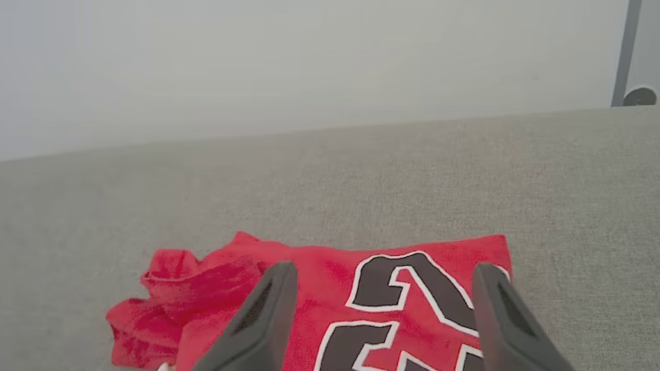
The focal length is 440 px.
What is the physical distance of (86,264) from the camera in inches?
14.76

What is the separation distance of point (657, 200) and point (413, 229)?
15.7 cm

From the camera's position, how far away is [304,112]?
0.677m

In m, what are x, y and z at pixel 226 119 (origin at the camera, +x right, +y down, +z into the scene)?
(-0.156, -0.101, 0.719)

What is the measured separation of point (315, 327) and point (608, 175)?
0.236 metres

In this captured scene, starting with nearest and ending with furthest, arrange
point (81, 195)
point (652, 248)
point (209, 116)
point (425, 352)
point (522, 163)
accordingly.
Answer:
point (425, 352) → point (652, 248) → point (522, 163) → point (81, 195) → point (209, 116)

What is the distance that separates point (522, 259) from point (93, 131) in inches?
29.95

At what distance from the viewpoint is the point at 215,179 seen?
1.462 feet

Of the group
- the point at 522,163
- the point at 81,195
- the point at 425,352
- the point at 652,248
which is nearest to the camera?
the point at 425,352

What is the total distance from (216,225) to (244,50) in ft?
1.170

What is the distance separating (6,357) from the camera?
307 mm

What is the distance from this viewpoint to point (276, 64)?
64.7cm

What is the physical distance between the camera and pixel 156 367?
0.252m

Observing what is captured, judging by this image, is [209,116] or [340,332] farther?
[209,116]

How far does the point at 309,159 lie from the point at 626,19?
40.5 centimetres

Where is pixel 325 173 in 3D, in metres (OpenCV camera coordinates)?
(-0.003, -0.010, 0.394)

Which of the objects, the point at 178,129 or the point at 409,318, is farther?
the point at 178,129

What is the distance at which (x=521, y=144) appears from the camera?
1.171ft

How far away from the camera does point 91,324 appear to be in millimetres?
308

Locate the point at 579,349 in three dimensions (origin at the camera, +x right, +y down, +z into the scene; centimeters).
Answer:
(11.9, 7.8, 19.3)

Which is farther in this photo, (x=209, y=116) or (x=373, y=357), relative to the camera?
(x=209, y=116)

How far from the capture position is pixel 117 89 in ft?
2.431
